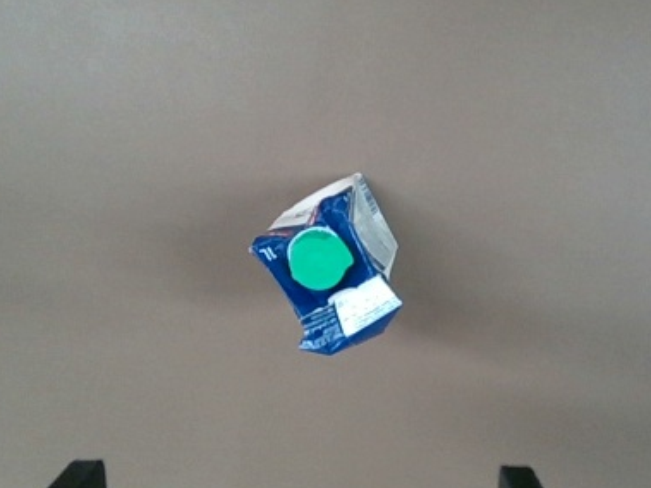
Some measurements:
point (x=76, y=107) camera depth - 55.6 centimeters
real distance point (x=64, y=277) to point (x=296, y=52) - 27.5 centimeters
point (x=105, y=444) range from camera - 60.0 centimeters
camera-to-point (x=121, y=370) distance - 58.8 centimeters
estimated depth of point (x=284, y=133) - 54.3 centimeters
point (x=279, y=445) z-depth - 58.6 centimeters
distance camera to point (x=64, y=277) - 57.9 centimeters
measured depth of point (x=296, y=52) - 53.3 centimeters
